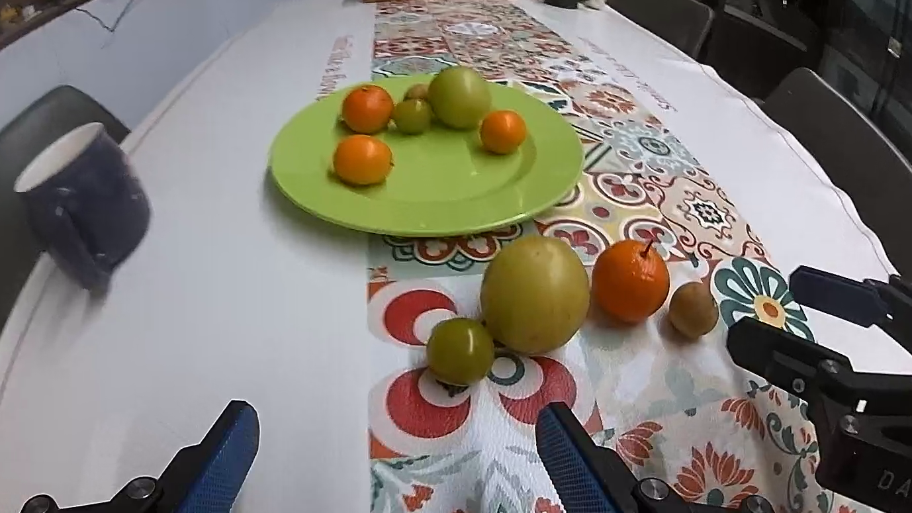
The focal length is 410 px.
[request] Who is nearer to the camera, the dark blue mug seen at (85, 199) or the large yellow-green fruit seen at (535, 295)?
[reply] the large yellow-green fruit
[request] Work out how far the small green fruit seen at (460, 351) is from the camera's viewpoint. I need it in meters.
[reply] 0.16 m
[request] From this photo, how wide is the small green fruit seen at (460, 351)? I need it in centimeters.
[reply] 3 cm
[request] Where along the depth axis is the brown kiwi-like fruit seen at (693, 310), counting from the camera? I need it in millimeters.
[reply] 161 mm
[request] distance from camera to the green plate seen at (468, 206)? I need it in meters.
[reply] 0.23 m
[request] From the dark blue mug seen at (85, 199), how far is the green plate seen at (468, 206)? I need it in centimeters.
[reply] 24 cm
